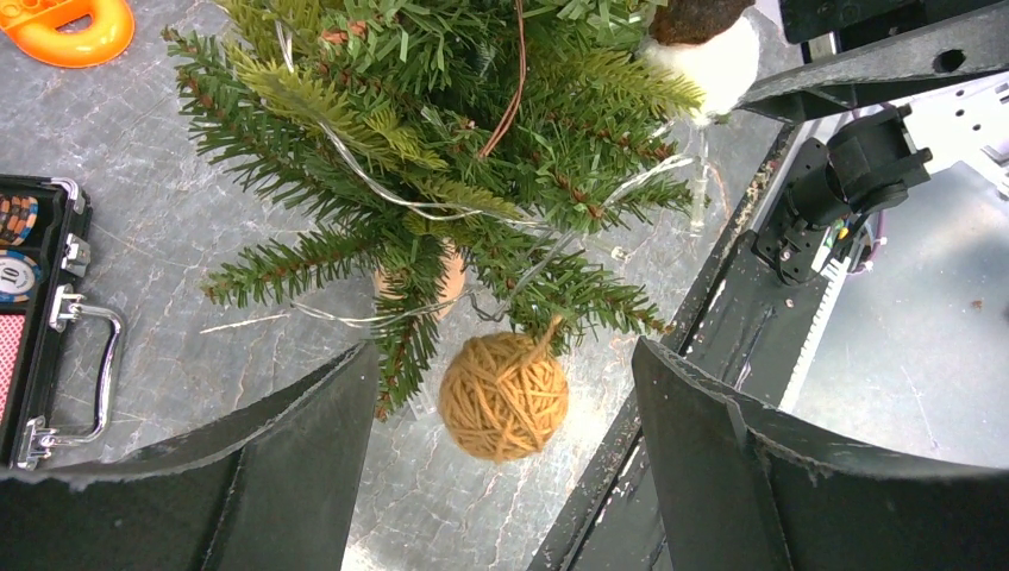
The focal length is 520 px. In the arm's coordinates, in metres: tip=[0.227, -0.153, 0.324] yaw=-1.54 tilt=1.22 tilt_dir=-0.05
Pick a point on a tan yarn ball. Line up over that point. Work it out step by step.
Tan yarn ball: at (502, 399)
Going straight down, the gripper lands at: (480, 377)
Offset right in the picture ≈ 0.008 m
Offset up in the picture ≈ -0.007 m
Picture right, in the arm's axes = (cos(yaw), sin(yaw)) = (cos(-1.54), sin(-1.54)) = (0.031, -1.000)
Picture up, in the arm's axes = (-sin(yaw), cos(yaw)) = (1.000, 0.031)
Move = offset right * picture right + offset up * picture up = 0.008 * (0.031, -1.000) + (-0.007) * (1.000, 0.031) = (-0.007, -0.008) m
Target = tip + move = (0.227, -0.153) + (-0.007, -0.008) = (0.220, -0.161) m
Length of the move = sqrt((-0.007)^2 + (-0.008)^2) = 0.011 m
Lined up before the move (within 0.02 m)? 0.011 < 0.02, so yes
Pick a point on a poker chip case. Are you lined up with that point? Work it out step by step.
Poker chip case: at (43, 202)
Going straight down, the gripper lands at: (480, 377)
Offset right in the picture ≈ -0.306 m
Offset up in the picture ≈ 0.159 m
Picture right, in the arm's axes = (cos(yaw), sin(yaw)) = (cos(-1.54), sin(-1.54)) = (0.031, -1.000)
Picture up, in the arm's axes = (-sin(yaw), cos(yaw)) = (1.000, 0.031)
Move = offset right * picture right + offset up * picture up = -0.306 * (0.031, -1.000) + 0.159 * (1.000, 0.031) = (0.150, 0.311) m
Target = tip + move = (0.227, -0.153) + (0.150, 0.311) = (0.377, 0.158) m
Length of the move = sqrt(0.150^2 + 0.311^2) = 0.345 m
Lined up (within 0.02 m)? 0.345 >= 0.02, so no
